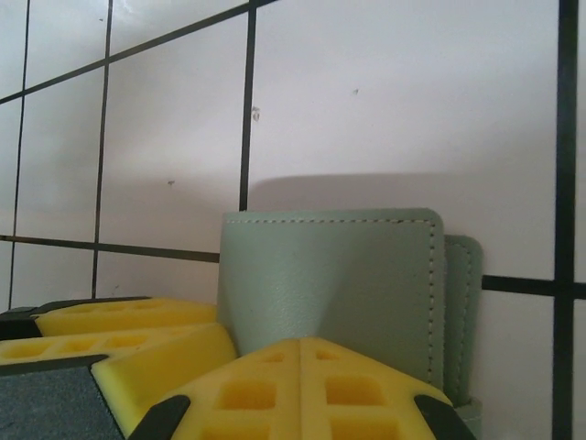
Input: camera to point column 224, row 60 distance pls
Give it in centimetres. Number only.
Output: 14.8
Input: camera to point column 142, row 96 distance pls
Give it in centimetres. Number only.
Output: 17.6
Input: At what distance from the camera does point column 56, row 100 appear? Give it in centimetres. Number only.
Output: 22.1
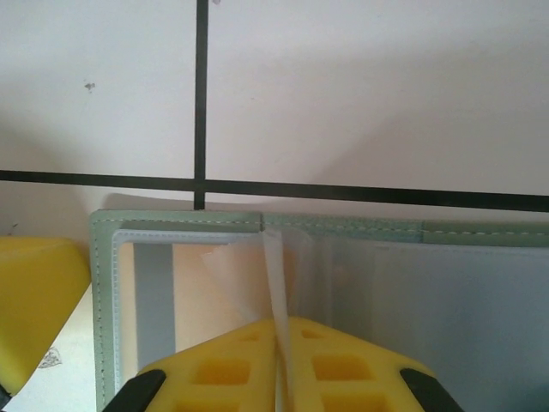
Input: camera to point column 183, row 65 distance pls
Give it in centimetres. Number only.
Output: 10.3
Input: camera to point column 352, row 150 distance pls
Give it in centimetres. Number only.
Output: 9.2
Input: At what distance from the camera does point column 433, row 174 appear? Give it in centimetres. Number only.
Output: 8.6
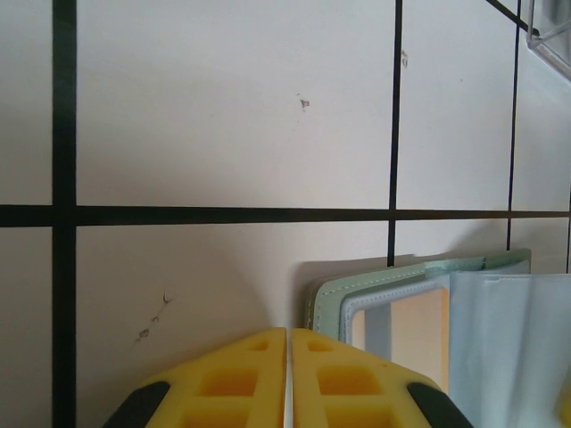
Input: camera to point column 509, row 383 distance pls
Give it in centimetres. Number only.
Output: 15.4
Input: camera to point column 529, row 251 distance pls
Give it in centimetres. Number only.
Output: 19.6
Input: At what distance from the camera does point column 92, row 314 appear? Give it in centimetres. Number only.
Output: 7.0
